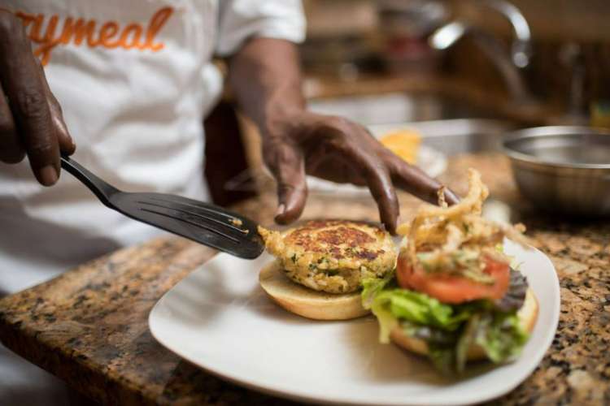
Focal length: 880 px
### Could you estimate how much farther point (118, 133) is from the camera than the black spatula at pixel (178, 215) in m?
0.201 meters

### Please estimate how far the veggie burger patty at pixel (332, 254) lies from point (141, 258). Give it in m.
0.218 meters

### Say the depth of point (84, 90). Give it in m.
0.843 meters

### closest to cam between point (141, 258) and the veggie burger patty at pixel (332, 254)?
The veggie burger patty at pixel (332, 254)

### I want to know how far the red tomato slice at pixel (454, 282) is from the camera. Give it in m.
0.596 meters

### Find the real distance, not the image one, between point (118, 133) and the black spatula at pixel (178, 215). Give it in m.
0.234 meters

